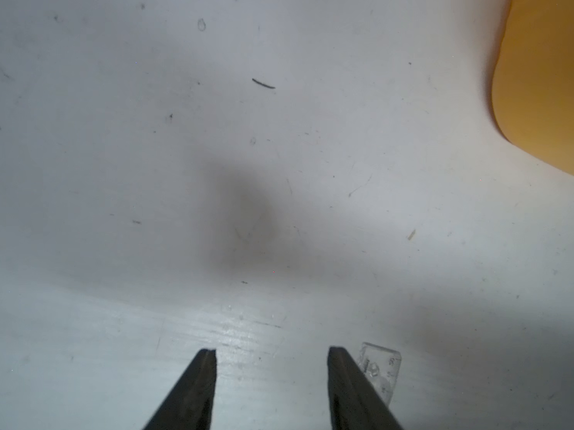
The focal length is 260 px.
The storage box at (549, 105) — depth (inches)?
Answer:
6.0 inches, roughly.
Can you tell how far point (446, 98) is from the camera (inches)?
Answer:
Depth: 6.8 inches.
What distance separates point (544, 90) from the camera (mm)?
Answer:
It's 152 millimeters away.
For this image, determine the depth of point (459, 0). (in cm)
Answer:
Depth: 17.0 centimeters.
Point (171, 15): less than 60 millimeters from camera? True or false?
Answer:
false
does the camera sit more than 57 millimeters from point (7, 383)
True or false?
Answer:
true
